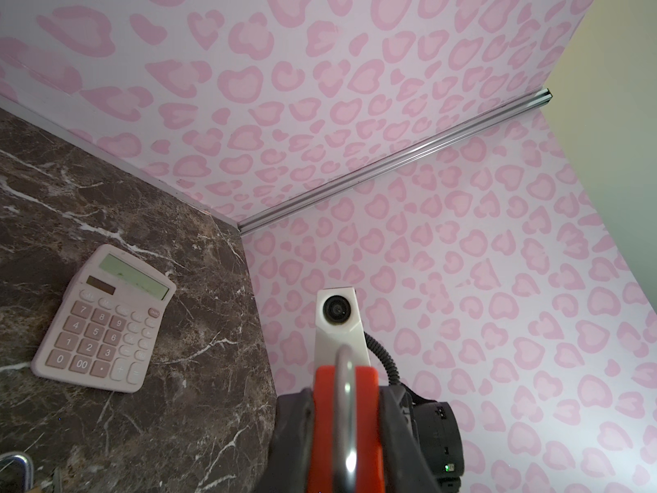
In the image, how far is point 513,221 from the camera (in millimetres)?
716

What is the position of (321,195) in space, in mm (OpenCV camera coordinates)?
(-19, -142, 830)

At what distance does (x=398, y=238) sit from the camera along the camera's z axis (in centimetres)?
78.0

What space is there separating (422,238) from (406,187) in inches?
5.86

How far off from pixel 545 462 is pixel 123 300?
0.902m

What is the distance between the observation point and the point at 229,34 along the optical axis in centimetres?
38.9

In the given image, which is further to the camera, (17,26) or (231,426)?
(231,426)

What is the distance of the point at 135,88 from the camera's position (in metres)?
0.414

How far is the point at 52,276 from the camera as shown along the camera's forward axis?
1.095ft

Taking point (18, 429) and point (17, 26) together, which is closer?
point (18, 429)

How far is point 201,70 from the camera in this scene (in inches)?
16.57

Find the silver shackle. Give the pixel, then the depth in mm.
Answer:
(346, 380), 79 mm

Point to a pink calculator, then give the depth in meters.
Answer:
[104,320], 0.348 meters

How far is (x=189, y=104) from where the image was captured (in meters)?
0.463

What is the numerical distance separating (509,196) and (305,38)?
63.6 cm

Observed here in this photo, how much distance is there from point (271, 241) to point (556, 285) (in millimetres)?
790

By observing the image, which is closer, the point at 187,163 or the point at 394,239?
the point at 187,163

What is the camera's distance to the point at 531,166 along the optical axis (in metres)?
0.725

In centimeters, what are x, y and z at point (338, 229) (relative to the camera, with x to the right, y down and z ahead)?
(3.3, -4.7, 82.7)
